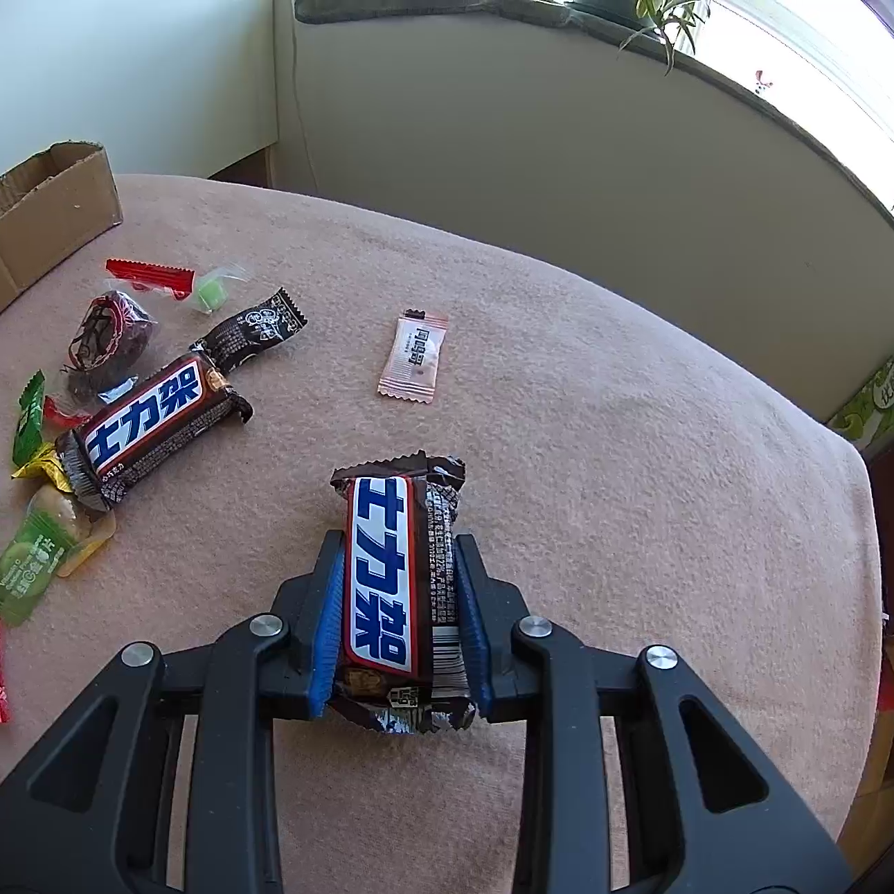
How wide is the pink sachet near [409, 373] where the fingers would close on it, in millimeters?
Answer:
20 mm
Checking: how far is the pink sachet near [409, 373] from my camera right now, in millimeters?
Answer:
170 mm
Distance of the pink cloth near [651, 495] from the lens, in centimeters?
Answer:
14.7 cm
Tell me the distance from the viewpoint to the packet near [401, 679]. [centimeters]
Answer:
8.9 cm
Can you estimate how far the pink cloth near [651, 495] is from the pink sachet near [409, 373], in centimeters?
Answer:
11.0 cm
